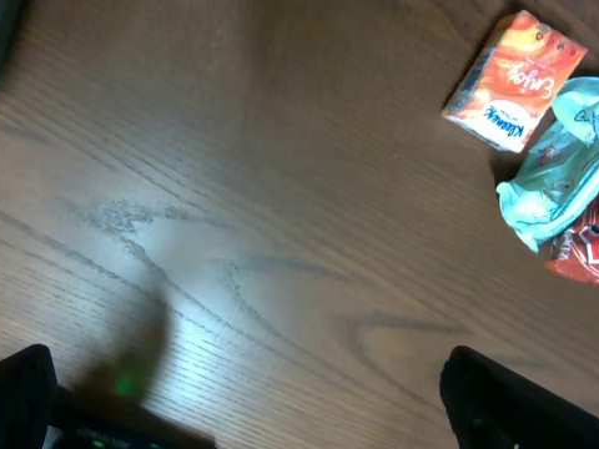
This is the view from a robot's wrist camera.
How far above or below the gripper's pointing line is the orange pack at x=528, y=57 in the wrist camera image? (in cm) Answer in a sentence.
From the hand camera's perspective, the orange pack at x=528, y=57 is offset from the gripper centerline by 5.5 cm up.
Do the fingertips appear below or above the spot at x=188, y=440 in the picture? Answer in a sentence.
The fingertips appear above the spot at x=188, y=440 in the picture.
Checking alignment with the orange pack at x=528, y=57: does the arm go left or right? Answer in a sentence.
The orange pack at x=528, y=57 lies to the gripper's right.
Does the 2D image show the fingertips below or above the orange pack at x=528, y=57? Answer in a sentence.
The fingertips appear below the orange pack at x=528, y=57 in the 2D image.
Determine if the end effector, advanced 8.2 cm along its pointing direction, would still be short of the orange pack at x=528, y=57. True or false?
true
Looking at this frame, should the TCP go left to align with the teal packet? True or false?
false
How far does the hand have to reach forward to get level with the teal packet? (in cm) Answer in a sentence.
Projected onto the approach axis, the distance from the fingertips to the teal packet comes to 19.3 cm.
